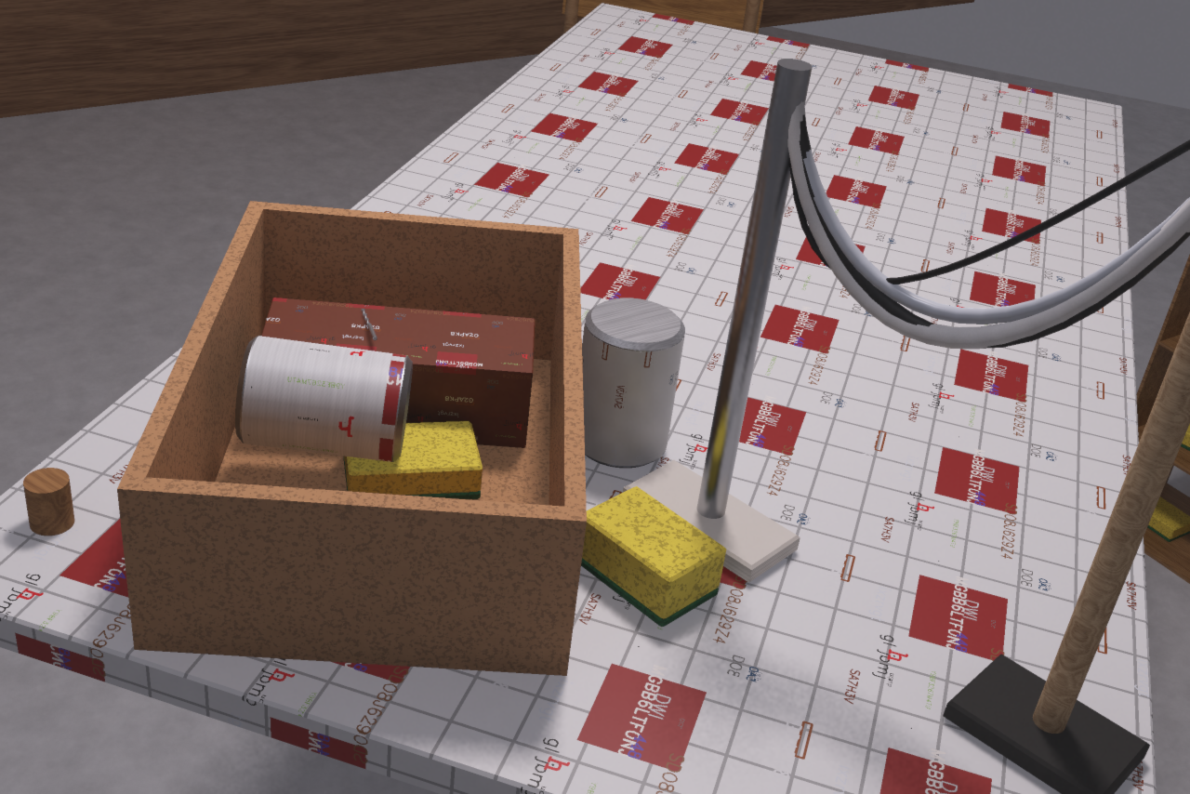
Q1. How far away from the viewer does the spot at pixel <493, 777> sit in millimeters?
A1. roughly 756 millimetres

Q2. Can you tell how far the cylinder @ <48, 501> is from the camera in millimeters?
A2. roughly 872 millimetres

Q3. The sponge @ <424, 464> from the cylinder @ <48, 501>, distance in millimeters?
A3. roughly 245 millimetres

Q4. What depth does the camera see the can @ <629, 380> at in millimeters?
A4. roughly 972 millimetres

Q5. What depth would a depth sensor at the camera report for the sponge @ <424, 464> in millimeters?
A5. roughly 943 millimetres

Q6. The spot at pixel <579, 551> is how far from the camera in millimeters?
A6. roughly 775 millimetres

